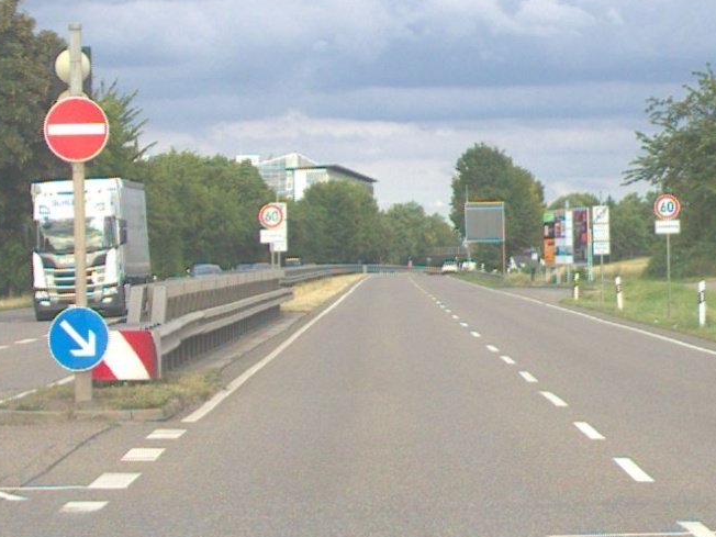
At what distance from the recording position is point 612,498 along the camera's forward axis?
23740mm

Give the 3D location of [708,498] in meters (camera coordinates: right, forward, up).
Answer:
(2.22, 23.70, -1.44)

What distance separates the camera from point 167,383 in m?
36.9

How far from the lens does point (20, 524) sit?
2172 centimetres

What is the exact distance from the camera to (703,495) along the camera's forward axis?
949 inches

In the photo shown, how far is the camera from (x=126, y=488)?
24977mm

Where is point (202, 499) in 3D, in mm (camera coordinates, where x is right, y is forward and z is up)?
(-989, 23868, -1449)

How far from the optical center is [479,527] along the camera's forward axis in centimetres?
2144

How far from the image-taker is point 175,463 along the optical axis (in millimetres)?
27312

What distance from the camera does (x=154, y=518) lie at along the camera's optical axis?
21802mm

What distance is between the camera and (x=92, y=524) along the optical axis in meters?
21.7

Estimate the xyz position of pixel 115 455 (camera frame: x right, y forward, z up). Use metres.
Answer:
(-1.83, 28.38, -1.40)
